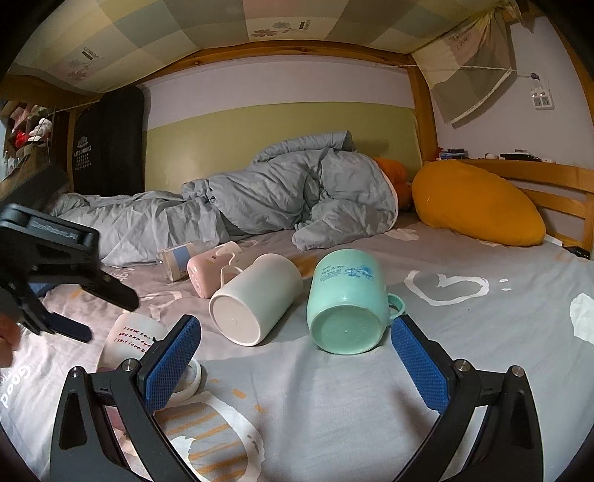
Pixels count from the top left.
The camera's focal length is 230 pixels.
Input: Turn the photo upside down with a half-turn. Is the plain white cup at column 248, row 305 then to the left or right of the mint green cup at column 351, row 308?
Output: right
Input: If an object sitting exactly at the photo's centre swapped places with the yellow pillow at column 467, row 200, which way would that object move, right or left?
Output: right
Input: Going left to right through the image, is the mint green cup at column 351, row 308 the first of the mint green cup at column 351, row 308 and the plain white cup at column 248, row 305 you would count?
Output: no
